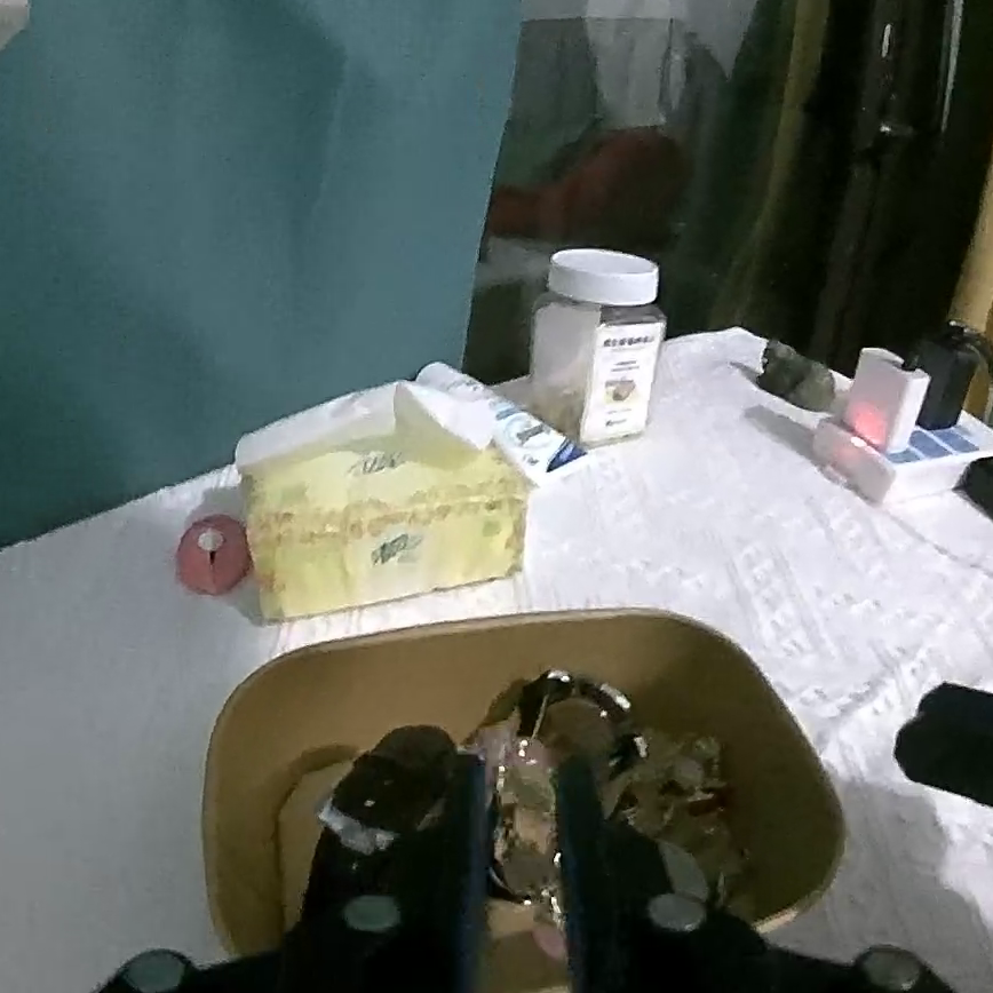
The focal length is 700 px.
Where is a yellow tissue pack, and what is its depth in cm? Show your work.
Position in the image: (352, 524)
Opposite edges: (249, 545), (528, 493)
Span in pixels = √((528 - 249)² + (545 - 493)²) = 284 px
Actual span ≈ 11.6 cm
Depth = focal length · actual span / span in pixels = 700 · 11.6 / 284 = 28.6 cm
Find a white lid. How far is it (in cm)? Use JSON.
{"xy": [601, 276], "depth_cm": 36.3}
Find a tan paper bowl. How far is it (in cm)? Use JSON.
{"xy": [315, 705], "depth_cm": 21.5}
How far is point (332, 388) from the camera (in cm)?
39.1
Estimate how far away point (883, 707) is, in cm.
27.8
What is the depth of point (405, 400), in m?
0.28
